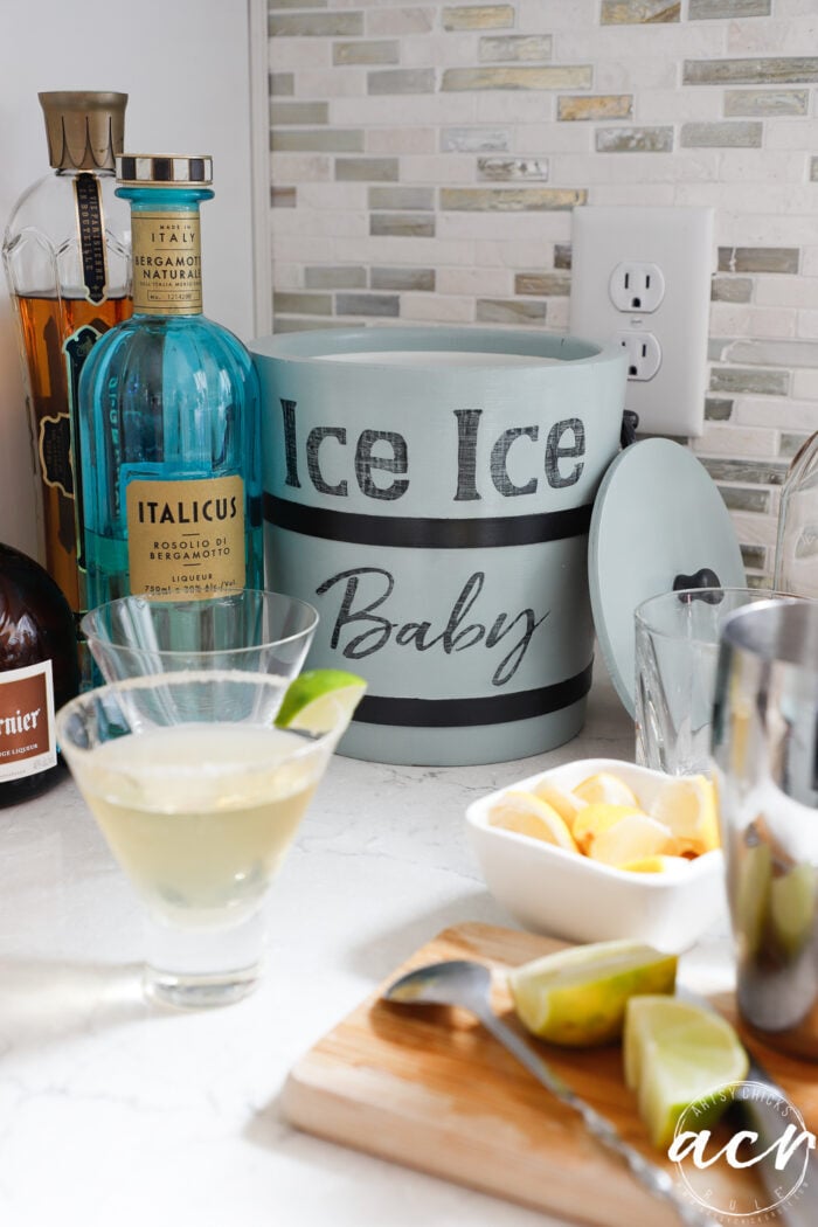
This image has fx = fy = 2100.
The light blue ice bucket at 443,525 lies at roughly 39.1in from the camera.
The estimated depth of the white outlet cover plate from the camera is 47.0in.
Measured from the camera, the blue glass bottle at 171,416 is 38.9in away.
